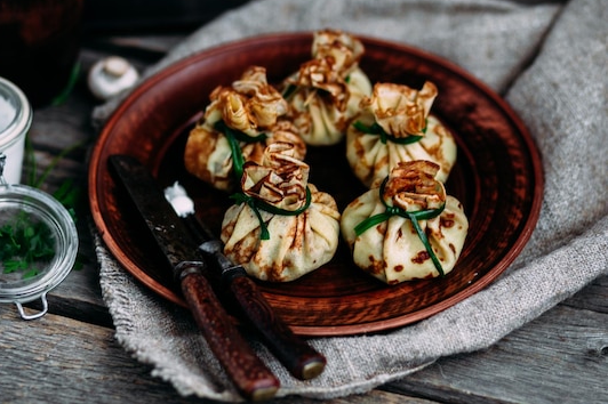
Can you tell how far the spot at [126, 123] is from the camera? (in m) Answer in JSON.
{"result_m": 0.814}

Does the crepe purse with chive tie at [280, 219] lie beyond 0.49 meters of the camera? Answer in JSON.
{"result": true}

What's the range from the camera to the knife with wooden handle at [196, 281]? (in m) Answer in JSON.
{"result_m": 0.685}

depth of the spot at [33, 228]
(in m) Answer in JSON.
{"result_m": 0.750}

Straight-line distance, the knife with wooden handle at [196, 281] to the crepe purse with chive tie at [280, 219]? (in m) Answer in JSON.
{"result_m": 0.071}

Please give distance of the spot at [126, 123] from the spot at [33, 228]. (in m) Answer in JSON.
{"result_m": 0.105}

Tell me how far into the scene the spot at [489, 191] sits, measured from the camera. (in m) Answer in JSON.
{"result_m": 0.790}

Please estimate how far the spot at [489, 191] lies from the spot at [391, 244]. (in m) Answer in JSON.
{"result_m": 0.108}

